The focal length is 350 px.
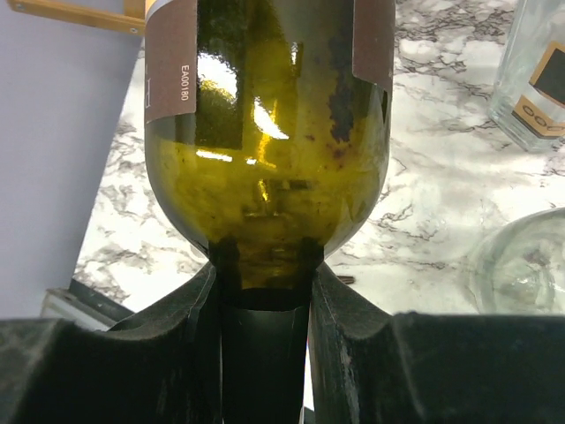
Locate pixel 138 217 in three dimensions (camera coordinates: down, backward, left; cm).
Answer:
(0.4, -45.9, 19.6)

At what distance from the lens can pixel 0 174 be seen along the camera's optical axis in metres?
0.418

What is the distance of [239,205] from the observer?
0.313 feet

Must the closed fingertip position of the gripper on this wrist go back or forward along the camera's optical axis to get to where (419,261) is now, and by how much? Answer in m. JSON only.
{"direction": "forward", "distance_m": 0.164}

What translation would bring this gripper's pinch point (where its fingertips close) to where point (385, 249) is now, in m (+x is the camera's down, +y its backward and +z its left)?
(0.013, -0.177, -0.100)

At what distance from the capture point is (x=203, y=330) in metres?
0.091

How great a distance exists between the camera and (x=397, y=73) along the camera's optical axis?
0.341 meters

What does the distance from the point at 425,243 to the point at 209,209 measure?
0.862ft

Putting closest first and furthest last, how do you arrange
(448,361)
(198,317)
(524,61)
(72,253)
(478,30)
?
(448,361), (198,317), (524,61), (478,30), (72,253)

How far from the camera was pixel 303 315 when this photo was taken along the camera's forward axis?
0.381 ft

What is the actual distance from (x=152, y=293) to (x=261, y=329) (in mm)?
367

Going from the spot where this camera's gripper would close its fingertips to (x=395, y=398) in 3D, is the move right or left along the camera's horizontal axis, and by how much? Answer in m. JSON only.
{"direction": "right", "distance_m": 0.019}

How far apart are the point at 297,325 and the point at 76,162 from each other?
501mm

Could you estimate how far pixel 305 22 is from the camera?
8.6 centimetres

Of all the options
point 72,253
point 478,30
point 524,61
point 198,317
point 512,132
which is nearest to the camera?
point 198,317

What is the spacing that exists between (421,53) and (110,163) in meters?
0.424

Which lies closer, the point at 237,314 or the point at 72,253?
the point at 237,314

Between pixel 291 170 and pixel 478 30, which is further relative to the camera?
pixel 478 30

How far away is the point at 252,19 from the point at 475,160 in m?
0.281

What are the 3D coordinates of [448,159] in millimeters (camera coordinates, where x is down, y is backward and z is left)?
(-50, -313, -148)

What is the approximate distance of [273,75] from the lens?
88 millimetres

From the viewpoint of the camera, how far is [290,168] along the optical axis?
93 mm

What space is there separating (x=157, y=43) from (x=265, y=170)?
0.047 meters

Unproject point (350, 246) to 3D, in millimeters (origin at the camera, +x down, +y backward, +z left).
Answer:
(31, -339, -64)

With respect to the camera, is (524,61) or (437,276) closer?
(524,61)

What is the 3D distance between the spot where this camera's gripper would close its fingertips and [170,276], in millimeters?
313

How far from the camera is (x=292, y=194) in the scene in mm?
95
